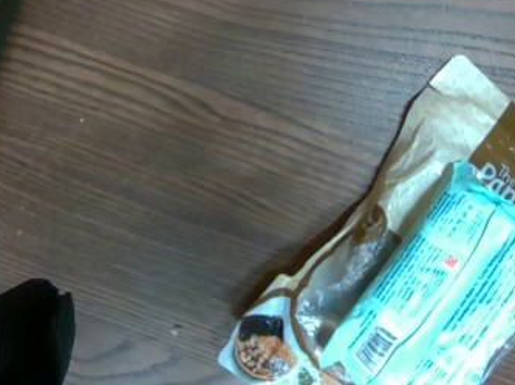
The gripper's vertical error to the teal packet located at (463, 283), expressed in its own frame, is 107 millimetres down.
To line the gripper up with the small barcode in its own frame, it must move 139 millimetres down.
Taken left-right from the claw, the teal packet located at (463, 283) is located 80 millimetres to the right.
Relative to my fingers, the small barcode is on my right.
